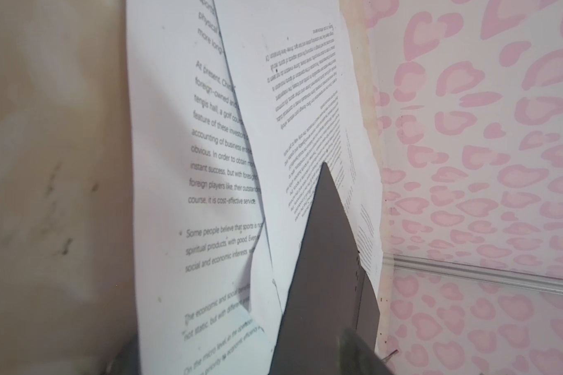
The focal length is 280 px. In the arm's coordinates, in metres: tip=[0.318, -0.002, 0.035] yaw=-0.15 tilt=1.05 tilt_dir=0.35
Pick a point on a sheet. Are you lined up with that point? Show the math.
Sheet: at (206, 348)
Where the gripper would land if it went straight down: (178, 321)
Offset right in the image ≈ 0.017 m
Offset up in the image ≈ -0.019 m
Image right, in the arm's axes = (cos(yaw), sin(yaw)) = (cos(-0.15), sin(-0.15)) = (0.989, -0.149)
Image up, in the arm's axes = (-sin(yaw), cos(yaw)) = (0.149, 0.989)
Move = offset right × image right + offset up × image up = 0.017 × (0.989, -0.149) + (-0.019) × (0.149, 0.989) = (0.014, -0.021) m
Goal = tip + move = (0.318, -0.002) + (0.014, -0.021) = (0.332, -0.023) m
Length of the move = √(0.014² + (-0.021)²) = 0.025 m
Lined up (within 0.02 m)? 0.025 ≥ 0.02, so no
